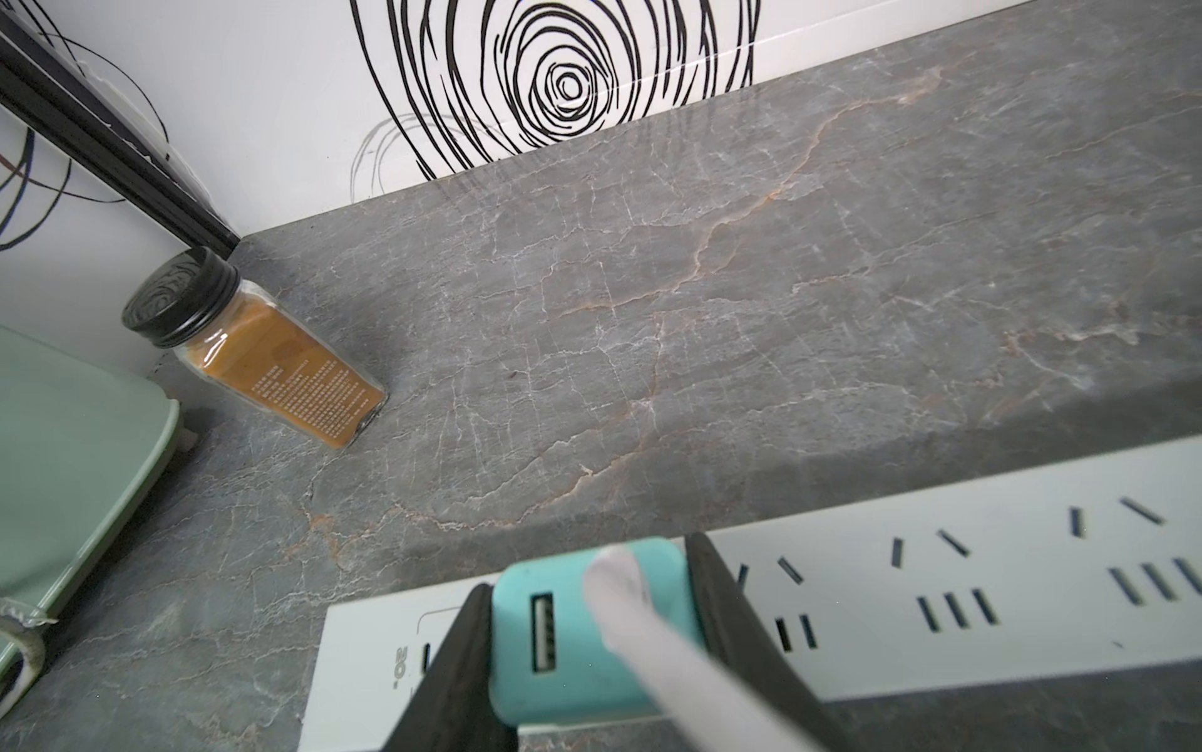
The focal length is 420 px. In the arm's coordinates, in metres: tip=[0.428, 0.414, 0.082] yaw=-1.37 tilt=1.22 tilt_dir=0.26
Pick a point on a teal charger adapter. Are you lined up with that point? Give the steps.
Teal charger adapter: at (558, 650)
Spot straight below the gripper: (595, 616)
Gap right in the picture: about -0.002 m
Gap up in the picture: about -0.011 m
Picture right, in the arm's axes = (cos(yaw), sin(yaw)) = (cos(-1.37), sin(-1.37)) = (0.199, -0.980)
Picture up, in the arm's axes = (-sin(yaw), cos(yaw)) = (0.980, 0.199)
Move = gap right * picture right + gap up * picture up = -0.002 * (0.199, -0.980) + (-0.011) * (0.980, 0.199) = (-0.011, 0.000) m
Goal = tip + move = (0.428, 0.414) + (-0.011, 0.000) = (0.417, 0.414) m
Length of the move = sqrt((-0.011)^2 + 0.000^2) = 0.011 m
Lined up (within 0.02 m)? 0.011 < 0.02, so yes
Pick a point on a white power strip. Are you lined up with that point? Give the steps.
White power strip: at (975, 587)
Spot straight below the gripper: (595, 616)
Gap right in the picture: about 0.096 m
Gap up in the picture: about 0.010 m
Picture right, in the arm's axes = (cos(yaw), sin(yaw)) = (cos(-1.37), sin(-1.37)) = (0.199, -0.980)
Picture up, in the arm's axes = (-sin(yaw), cos(yaw)) = (0.980, 0.199)
Move = gap right * picture right + gap up * picture up = 0.096 * (0.199, -0.980) + 0.010 * (0.980, 0.199) = (0.029, -0.092) m
Goal = tip + move = (0.428, 0.414) + (0.029, -0.092) = (0.457, 0.322) m
Length of the move = sqrt(0.029^2 + (-0.092)^2) = 0.096 m
Lined up (within 0.02 m)? 0.096 >= 0.02, so no
